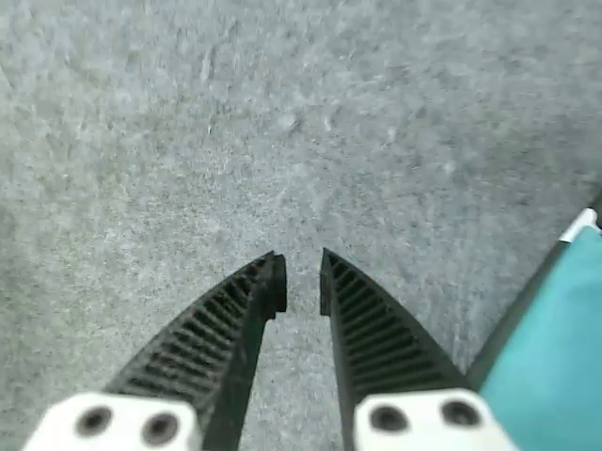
Which of pixel [142, 367] and pixel [284, 19] is the camera farther from? -> My answer is pixel [284, 19].
Which one is less deep in the scene, pixel [577, 306] or pixel [134, 211]? -> It's pixel [577, 306].
how far away is pixel [566, 294] from the camera in this shot -> Somewhere near 20.8 cm.
how about pixel [417, 238], is it farther than 50 cm from the camera
Write 1 for yes and 0 for no. -> 0
